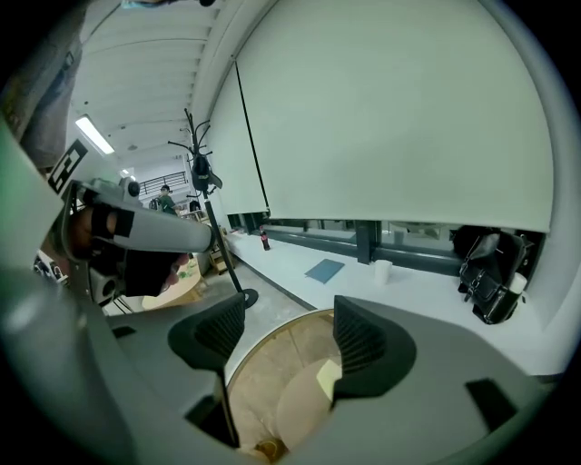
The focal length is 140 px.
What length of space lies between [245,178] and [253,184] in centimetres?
18.8

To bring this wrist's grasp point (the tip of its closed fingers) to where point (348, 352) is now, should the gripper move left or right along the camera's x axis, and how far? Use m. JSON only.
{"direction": "right", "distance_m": 0.044}

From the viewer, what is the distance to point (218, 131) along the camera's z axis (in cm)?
164.6

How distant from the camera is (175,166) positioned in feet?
15.52

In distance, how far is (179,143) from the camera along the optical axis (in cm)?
256.2

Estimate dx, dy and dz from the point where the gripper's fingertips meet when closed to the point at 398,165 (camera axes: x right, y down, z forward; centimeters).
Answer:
(43.6, -30.8, 31.4)

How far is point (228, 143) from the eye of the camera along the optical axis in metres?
1.50

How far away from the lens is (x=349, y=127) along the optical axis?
0.50 metres

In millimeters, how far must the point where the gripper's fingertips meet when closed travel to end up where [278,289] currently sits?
1257

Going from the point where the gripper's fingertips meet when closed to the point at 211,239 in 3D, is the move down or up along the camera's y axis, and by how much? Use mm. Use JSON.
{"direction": "up", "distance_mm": 47}

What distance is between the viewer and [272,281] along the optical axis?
126.7 cm

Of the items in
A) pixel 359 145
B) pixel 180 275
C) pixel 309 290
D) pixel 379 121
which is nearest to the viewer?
pixel 379 121

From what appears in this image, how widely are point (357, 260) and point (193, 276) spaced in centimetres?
115.9

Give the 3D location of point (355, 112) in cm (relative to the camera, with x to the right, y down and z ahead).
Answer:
(28.9, -51.7, 45.0)

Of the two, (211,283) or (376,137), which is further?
(211,283)

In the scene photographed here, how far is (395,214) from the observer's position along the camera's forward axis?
0.49 meters

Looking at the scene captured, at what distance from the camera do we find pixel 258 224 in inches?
83.34

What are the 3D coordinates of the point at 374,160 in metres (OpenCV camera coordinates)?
(0.360, -0.298, 0.484)

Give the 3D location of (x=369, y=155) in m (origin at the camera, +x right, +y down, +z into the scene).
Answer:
(0.342, -0.322, 0.494)

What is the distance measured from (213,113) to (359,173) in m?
2.45

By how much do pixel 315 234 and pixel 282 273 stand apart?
0.51m

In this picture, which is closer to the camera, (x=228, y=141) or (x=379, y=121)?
(x=379, y=121)

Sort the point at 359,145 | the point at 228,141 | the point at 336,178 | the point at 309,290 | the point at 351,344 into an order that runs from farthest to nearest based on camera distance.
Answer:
1. the point at 228,141
2. the point at 309,290
3. the point at 336,178
4. the point at 359,145
5. the point at 351,344

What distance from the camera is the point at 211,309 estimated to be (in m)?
0.06

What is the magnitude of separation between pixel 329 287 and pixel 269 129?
44.29 inches

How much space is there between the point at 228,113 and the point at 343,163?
1.60m

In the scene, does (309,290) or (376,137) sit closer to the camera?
(376,137)
